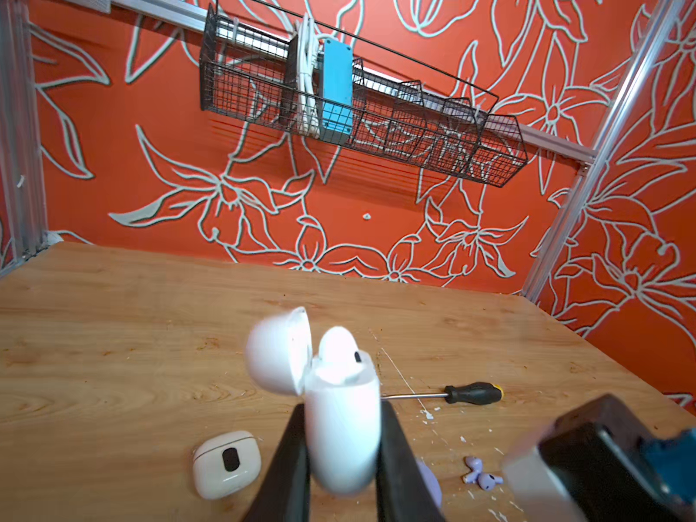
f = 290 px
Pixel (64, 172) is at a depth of 49 cm.
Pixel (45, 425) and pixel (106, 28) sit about 52 cm from each other.
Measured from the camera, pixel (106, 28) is 44 cm away.
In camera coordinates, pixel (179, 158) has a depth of 54 cm.
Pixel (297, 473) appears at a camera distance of 7 cm.
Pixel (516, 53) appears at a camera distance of 63 cm.
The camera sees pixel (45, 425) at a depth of 26 cm.
